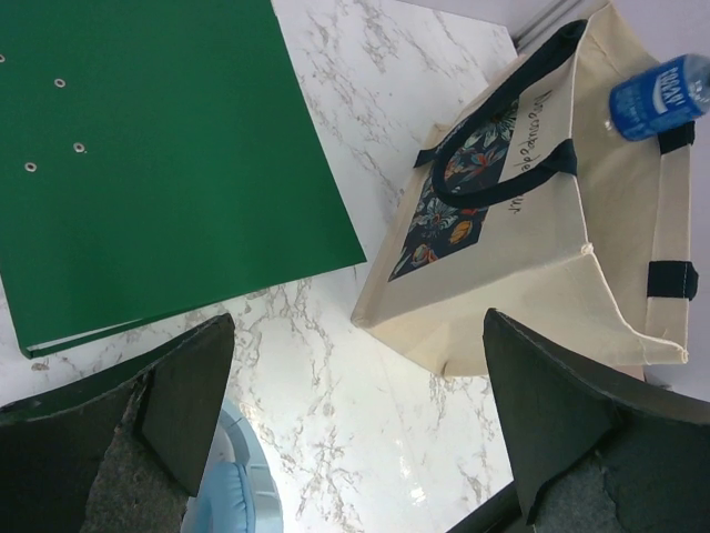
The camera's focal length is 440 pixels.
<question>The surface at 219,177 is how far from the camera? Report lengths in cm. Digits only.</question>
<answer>37.4</answer>
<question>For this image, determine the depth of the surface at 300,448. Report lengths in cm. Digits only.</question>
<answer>40.7</answer>
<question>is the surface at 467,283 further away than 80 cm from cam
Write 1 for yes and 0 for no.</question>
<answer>0</answer>
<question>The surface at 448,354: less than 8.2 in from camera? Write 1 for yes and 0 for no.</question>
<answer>0</answer>
